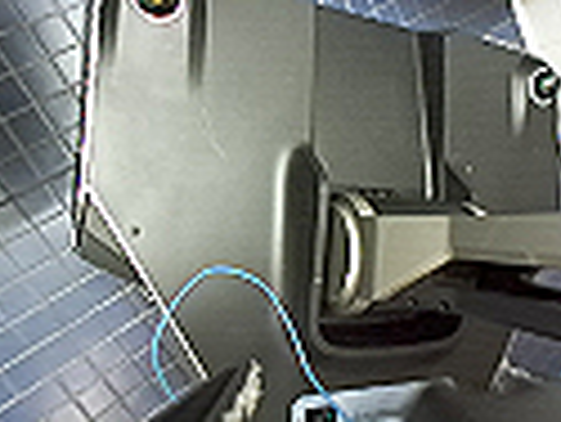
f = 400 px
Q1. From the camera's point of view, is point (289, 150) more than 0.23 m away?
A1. Yes

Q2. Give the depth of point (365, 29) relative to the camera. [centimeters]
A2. 54.9 cm

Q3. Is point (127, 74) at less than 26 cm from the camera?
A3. No

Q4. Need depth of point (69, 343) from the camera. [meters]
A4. 0.644 m

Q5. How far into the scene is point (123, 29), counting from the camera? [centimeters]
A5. 39.4 cm

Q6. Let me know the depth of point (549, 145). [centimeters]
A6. 58.9 cm

